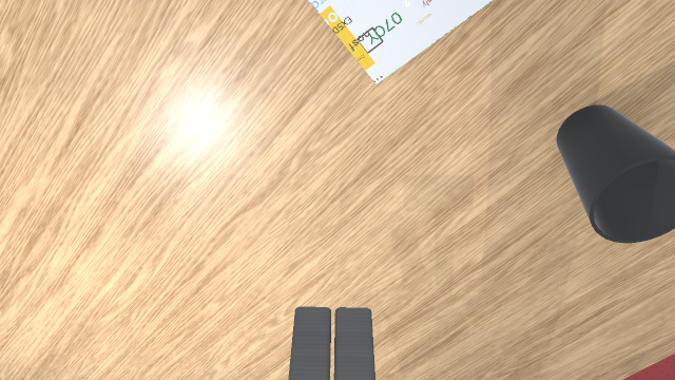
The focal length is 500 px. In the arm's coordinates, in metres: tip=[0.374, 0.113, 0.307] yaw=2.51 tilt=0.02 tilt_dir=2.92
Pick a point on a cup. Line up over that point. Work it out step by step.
Cup: pixel (606, 155)
Where the gripper would land: (332, 6)
Offset right in the image ≈ 0.198 m
Offset up in the image ≈ -0.082 m
Image right, in the arm's axes = (cos(yaw), sin(yaw)) = (cos(2.51), sin(2.51)) = (-0.807, 0.590)
Image up, in the arm's axes = (-sin(yaw), cos(yaw)) = (-0.590, -0.807)
Move = offset right × image right + offset up × image up = 0.198 × (-0.807, 0.590) + (-0.082) × (-0.590, -0.807) = (-0.111, 0.183) m
Target = tip + move = (0.374, 0.113) + (-0.111, 0.183) = (0.263, 0.296) m
Distance to move = √((-0.111)² + 0.183²) = 0.214 m
Lined up before moving (within 0.02 m)? 0.214 ≥ 0.02, so no
